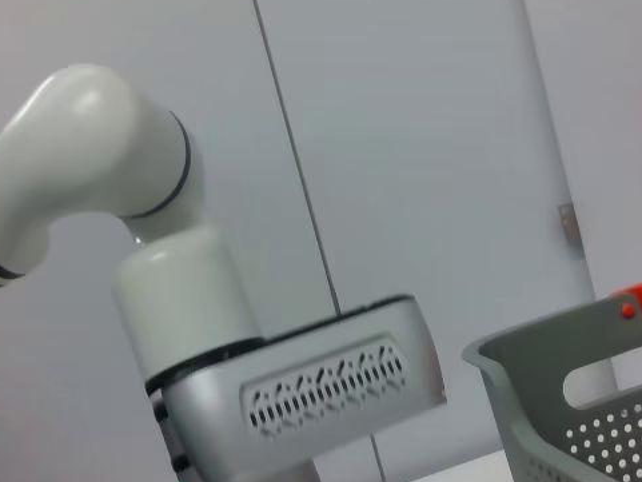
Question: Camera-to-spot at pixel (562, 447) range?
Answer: 0.512 m

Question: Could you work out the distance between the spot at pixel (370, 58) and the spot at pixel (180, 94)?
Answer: 0.188 m

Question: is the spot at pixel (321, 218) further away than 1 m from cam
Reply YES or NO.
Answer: NO

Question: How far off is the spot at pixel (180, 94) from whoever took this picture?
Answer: 0.773 m

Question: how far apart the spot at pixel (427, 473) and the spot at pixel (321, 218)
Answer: 0.290 m

